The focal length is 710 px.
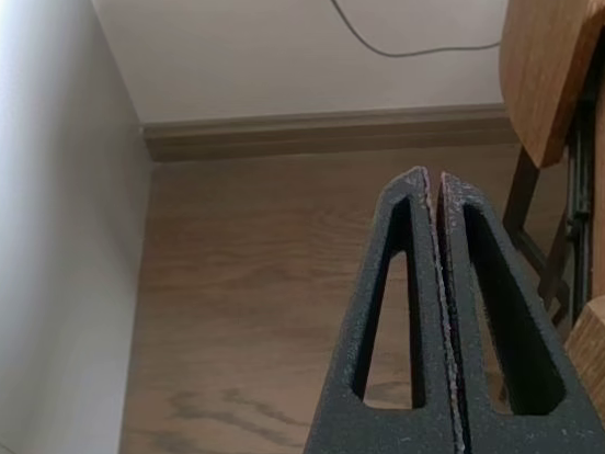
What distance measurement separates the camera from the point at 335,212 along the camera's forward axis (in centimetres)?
98.4

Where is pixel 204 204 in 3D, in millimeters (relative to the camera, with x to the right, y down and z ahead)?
(-131, -31, 1001)

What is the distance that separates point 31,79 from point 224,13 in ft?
0.880

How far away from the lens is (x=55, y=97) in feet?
2.360

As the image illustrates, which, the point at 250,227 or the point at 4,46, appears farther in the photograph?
the point at 250,227

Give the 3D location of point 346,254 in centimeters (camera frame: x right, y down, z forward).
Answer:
(6.0, 3.7, 94.8)

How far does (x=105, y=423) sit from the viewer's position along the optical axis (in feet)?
2.588

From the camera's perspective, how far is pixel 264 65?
92.5 cm

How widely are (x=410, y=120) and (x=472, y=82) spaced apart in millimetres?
100

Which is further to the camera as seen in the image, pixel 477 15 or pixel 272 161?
pixel 272 161

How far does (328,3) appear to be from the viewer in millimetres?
848

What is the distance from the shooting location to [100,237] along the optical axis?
815mm

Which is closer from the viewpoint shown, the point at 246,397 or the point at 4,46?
the point at 4,46

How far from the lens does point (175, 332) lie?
897 mm

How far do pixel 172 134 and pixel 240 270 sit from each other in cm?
22.1

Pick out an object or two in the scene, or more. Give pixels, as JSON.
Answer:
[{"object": "cable", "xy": [340, 11]}]

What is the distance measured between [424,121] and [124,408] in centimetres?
53.8

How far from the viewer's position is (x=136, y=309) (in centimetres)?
91.6
